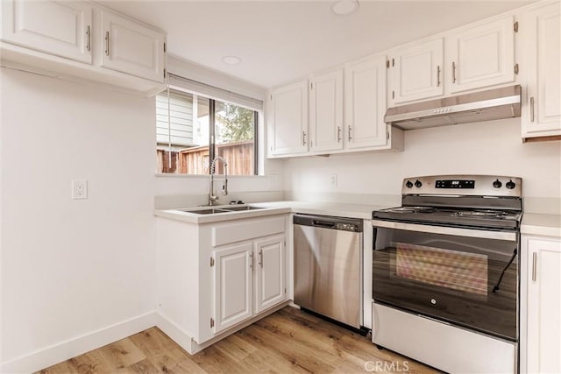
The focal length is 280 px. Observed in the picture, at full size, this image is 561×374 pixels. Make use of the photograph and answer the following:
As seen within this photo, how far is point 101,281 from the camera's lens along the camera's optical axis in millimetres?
2014

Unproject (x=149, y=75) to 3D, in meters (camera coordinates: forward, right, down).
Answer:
(1.93, -0.89, -0.75)

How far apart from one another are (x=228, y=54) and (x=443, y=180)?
2.00 m

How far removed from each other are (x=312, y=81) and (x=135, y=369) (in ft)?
8.72

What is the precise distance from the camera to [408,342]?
1.83m

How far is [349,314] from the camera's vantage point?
2.15 meters

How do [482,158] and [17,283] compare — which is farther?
[482,158]

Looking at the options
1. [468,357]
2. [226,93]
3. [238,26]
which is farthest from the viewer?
[226,93]

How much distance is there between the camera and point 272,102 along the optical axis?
10.3ft

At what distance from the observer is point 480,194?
2.03 meters

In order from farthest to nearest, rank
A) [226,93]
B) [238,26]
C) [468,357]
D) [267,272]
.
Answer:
[226,93], [267,272], [238,26], [468,357]

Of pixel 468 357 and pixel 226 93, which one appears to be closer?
pixel 468 357

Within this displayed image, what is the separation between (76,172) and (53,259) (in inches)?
22.4

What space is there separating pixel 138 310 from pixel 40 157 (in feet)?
4.21

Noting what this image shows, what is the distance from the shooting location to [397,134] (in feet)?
7.75

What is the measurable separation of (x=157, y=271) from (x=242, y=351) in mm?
927

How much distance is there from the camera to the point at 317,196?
3.12 metres

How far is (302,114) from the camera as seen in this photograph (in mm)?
2840

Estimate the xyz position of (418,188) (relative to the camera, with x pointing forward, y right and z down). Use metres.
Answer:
(2.33, 1.13, 0.01)

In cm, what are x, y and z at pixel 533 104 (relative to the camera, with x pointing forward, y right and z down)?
(170, 151, -49)

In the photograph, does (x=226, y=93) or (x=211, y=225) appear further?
(x=226, y=93)

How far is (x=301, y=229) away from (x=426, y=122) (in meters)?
1.29

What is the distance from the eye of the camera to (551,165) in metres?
1.87
